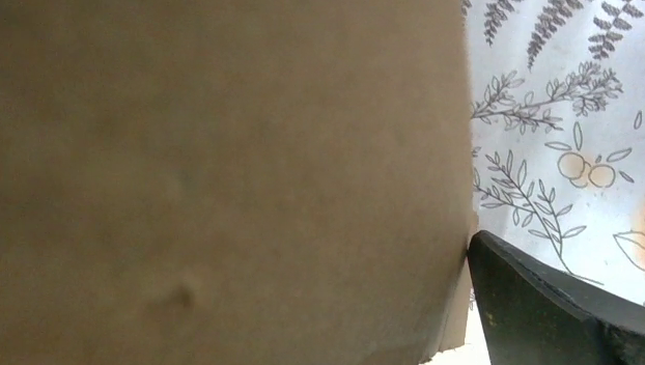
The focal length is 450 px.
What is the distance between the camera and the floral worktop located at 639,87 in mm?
142
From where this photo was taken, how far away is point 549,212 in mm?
160
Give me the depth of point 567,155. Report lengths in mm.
155
